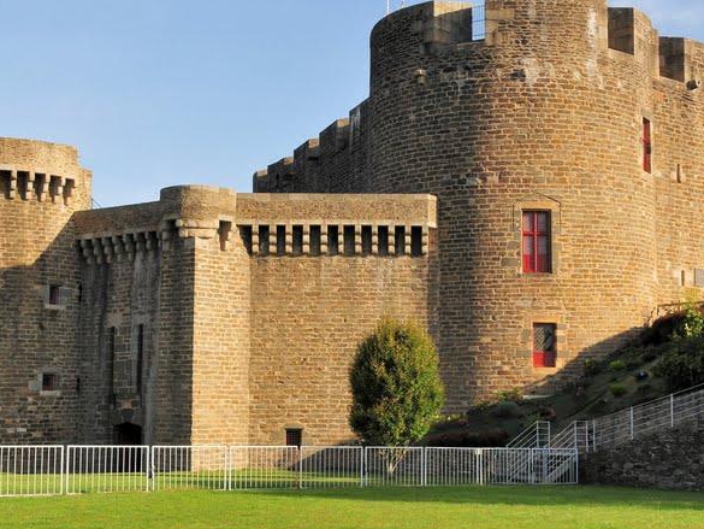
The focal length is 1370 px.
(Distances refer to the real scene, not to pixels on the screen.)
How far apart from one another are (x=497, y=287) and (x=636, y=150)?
242 inches

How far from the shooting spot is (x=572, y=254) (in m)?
38.2

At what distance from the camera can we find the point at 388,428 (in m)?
32.2

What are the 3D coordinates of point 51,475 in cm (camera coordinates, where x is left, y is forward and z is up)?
(723, 3295, -506)

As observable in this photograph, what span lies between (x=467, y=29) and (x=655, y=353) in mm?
10595

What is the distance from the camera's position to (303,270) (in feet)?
128

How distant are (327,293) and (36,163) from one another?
9656 millimetres

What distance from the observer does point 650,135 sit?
4161 centimetres

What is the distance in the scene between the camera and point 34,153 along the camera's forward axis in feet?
133

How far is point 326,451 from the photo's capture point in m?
36.3

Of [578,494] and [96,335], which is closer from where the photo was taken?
[578,494]

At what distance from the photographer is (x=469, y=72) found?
38853 millimetres

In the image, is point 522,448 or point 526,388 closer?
point 522,448

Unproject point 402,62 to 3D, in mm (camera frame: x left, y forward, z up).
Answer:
(-1487, 40113, 5947)

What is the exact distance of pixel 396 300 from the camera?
127ft

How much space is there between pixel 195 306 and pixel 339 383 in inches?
181

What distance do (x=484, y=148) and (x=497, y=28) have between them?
3470 millimetres

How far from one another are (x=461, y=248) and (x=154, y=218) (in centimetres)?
875

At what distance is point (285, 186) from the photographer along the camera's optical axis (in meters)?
53.9

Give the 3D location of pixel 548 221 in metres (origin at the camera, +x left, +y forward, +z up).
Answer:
(-5.51, 38.39, 1.22)
